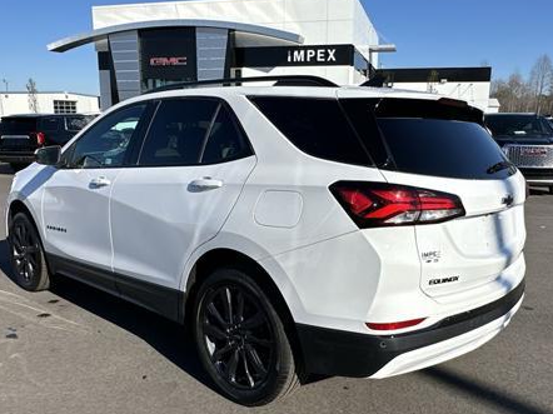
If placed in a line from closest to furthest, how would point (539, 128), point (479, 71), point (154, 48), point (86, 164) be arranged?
point (86, 164), point (539, 128), point (154, 48), point (479, 71)

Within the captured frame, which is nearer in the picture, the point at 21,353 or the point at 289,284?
the point at 289,284

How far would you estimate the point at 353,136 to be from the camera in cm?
262

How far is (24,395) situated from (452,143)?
296 cm

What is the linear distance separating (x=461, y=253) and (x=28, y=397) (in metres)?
2.68

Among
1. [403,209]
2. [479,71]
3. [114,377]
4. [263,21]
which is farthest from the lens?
[479,71]

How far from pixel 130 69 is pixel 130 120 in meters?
25.6

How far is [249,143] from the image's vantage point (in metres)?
2.97

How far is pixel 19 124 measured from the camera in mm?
15193

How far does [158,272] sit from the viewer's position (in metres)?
3.45

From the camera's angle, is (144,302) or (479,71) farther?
(479,71)

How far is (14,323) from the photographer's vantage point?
426 centimetres

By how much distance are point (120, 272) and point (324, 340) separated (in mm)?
1823

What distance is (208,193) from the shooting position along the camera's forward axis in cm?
307

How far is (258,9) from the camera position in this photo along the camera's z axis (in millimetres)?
32939

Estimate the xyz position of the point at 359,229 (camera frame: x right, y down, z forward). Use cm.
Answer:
(39, 11, 244)

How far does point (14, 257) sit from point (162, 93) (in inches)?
105

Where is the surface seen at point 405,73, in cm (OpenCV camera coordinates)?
(1029, -1063, 4142)

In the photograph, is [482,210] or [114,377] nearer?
[482,210]

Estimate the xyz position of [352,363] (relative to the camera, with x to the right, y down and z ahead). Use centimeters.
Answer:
(38, 78, 254)

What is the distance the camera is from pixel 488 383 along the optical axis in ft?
10.7

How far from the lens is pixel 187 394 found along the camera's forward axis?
3.15 meters

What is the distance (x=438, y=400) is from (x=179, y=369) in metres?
1.67
